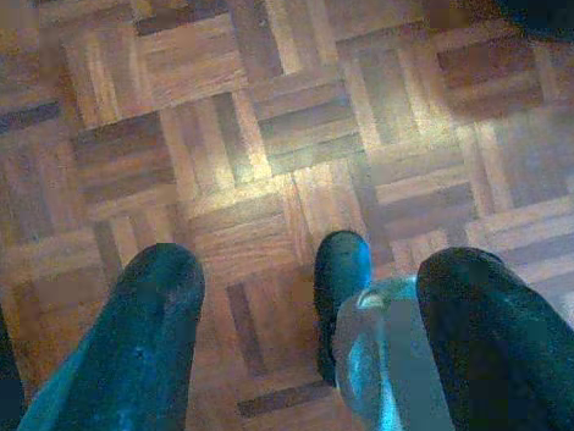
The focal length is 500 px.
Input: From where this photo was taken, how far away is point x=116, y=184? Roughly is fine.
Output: 656 mm
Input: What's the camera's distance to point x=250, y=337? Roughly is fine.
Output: 646 mm
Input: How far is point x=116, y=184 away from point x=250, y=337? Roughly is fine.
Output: 271 mm
